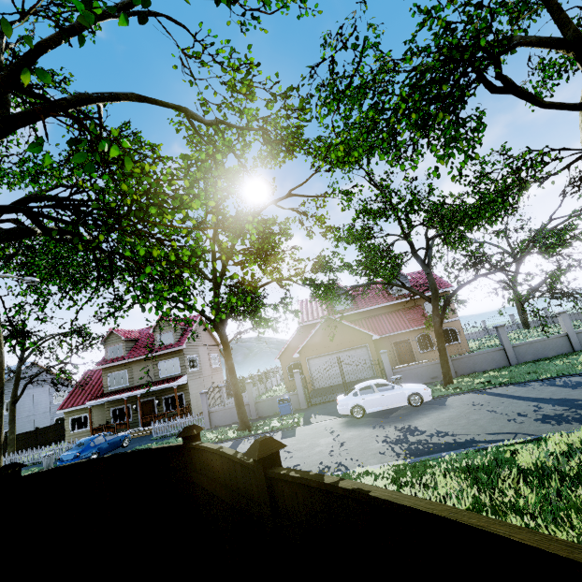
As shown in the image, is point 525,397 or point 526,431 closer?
point 526,431

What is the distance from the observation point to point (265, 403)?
66.2 ft

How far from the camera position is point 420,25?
5756 millimetres

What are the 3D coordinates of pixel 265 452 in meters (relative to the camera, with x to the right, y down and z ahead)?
(-0.23, 1.46, 2.70)

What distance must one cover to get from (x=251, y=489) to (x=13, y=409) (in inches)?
1330

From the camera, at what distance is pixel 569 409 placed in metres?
9.42

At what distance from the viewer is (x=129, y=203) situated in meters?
5.80

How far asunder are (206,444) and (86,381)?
31.0 metres

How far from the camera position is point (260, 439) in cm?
282

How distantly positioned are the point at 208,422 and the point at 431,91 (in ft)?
69.2

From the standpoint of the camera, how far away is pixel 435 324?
55.6 ft

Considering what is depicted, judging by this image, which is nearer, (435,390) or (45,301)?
(45,301)

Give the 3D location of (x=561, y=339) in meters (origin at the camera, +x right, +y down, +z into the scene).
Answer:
(16.52, 2.95, 18.18)

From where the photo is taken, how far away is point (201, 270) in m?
19.3

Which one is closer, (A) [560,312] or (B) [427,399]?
(B) [427,399]

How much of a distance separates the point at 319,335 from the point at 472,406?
44.7ft

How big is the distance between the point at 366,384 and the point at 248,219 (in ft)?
38.5

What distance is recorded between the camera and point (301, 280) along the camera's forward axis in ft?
74.9

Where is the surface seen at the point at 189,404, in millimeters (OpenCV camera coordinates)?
(-8621, 9680, 25447)

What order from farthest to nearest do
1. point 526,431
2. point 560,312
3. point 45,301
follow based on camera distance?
point 560,312 > point 45,301 > point 526,431

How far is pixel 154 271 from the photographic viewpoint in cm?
572

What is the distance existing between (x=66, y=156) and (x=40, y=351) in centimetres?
2930

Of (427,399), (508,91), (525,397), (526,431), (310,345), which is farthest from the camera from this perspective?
(310,345)
